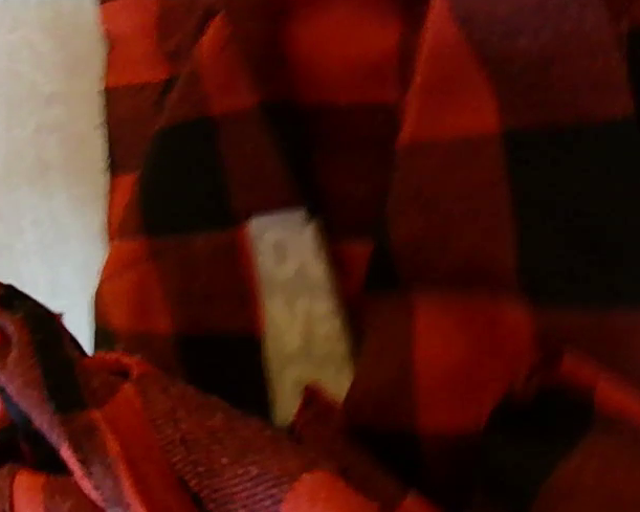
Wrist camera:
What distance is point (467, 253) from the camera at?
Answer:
roughly 0.16 m
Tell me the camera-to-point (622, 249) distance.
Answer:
roughly 0.14 m
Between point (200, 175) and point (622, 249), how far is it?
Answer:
roughly 0.14 m
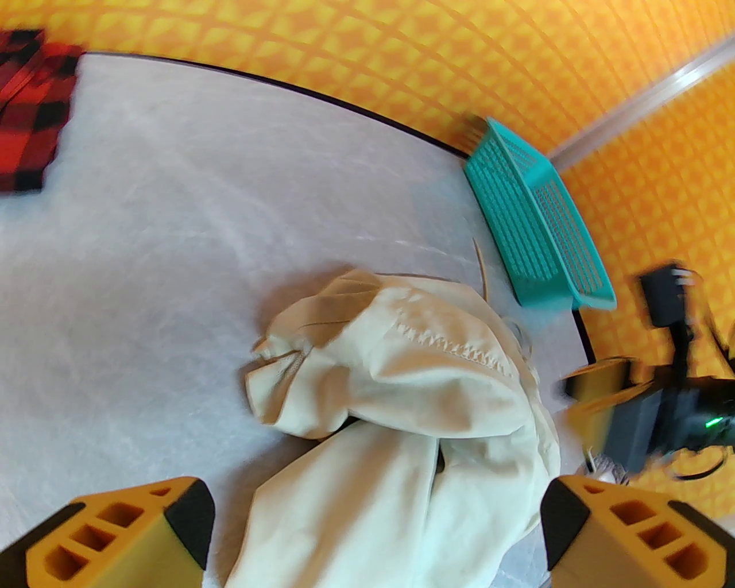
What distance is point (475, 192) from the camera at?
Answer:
roughly 0.61 m
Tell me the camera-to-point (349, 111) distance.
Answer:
roughly 0.50 m
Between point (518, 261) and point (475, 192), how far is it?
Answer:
roughly 0.15 m
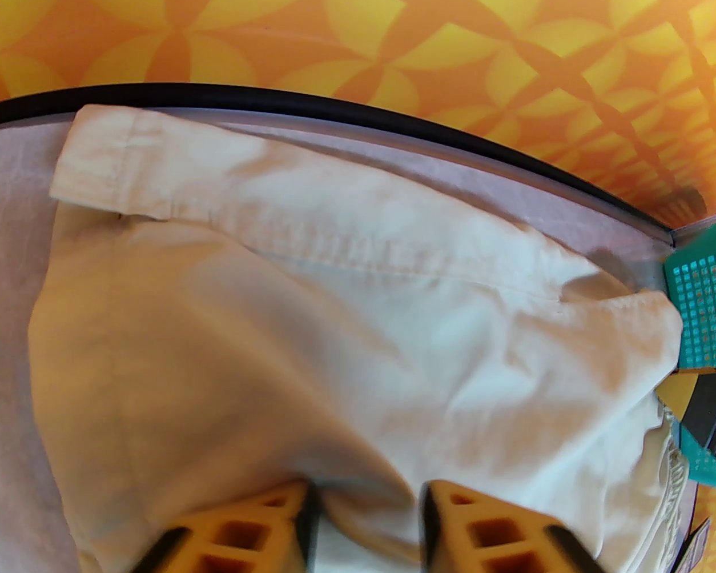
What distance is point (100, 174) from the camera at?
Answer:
roughly 0.09 m
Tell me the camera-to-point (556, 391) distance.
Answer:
roughly 0.15 m
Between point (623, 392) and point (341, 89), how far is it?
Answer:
roughly 0.20 m
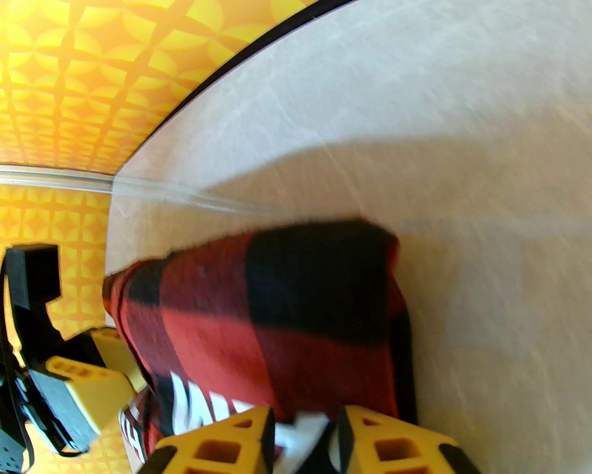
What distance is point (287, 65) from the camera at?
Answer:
roughly 0.14 m
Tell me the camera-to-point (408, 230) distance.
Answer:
roughly 0.09 m
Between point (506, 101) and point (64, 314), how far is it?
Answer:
roughly 0.72 m
